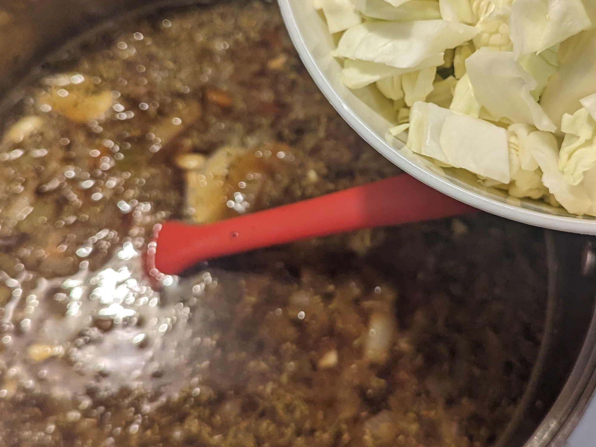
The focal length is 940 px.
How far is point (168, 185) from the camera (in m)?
0.378
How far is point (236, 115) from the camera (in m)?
0.393
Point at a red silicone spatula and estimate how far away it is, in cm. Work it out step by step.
Pixel: (298, 222)
Endpoints: (149, 251), (469, 207)
Span in the image = √((469 − 149)² + (251 − 207)²) = 323 px
Physical span ≈ 11.5 cm
Depth = focal length × physical span / span in the image = 940 × 11.5 / 323 = 33.5 cm
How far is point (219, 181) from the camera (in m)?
0.379
